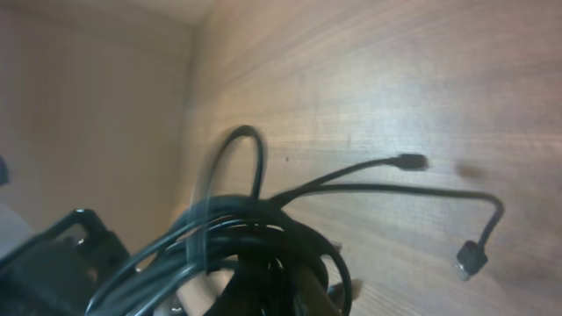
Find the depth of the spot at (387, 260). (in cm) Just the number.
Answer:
25.0
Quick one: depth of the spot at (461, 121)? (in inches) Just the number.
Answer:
8.3
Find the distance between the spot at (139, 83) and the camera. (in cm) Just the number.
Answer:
83.0
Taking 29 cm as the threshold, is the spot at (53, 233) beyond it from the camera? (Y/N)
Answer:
N
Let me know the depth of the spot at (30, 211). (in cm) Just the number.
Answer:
73.4
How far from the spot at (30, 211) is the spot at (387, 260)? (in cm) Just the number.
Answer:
88.7
